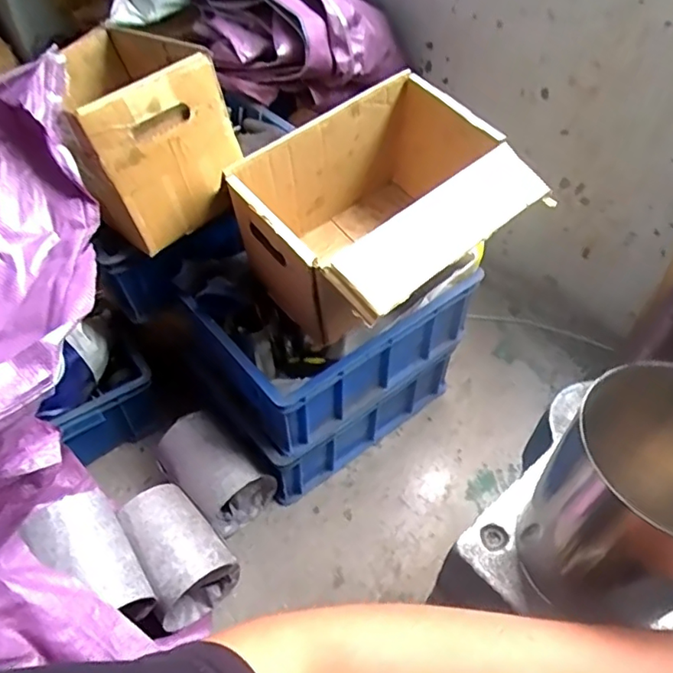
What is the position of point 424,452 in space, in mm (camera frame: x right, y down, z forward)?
(157, 206, 1002)

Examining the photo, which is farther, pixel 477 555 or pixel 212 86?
pixel 212 86

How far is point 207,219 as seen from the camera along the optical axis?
0.82m

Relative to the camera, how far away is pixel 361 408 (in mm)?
905

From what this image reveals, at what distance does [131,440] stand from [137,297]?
0.938 feet

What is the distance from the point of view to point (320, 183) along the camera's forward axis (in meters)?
0.84

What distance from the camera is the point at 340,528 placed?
0.92 meters

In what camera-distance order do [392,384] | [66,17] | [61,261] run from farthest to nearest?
[66,17] > [392,384] > [61,261]

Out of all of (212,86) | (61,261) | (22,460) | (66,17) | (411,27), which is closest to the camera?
(22,460)

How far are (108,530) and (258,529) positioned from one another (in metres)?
0.26

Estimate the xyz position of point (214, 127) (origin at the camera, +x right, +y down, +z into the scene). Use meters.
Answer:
(-0.160, -0.275, 0.740)

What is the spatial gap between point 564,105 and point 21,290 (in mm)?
935

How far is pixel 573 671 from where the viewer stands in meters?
0.28

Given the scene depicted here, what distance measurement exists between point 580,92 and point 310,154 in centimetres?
53.5

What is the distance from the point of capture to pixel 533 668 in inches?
10.71

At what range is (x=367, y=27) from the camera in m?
1.03

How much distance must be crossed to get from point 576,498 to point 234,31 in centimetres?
97.6

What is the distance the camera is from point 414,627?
10.57 inches

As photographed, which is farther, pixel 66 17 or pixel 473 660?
pixel 66 17

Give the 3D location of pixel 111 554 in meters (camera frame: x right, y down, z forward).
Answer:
(-0.288, 0.279, 0.721)

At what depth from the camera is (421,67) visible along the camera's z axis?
3.901 feet

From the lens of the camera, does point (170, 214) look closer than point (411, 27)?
Yes

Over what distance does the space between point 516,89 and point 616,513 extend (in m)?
0.96
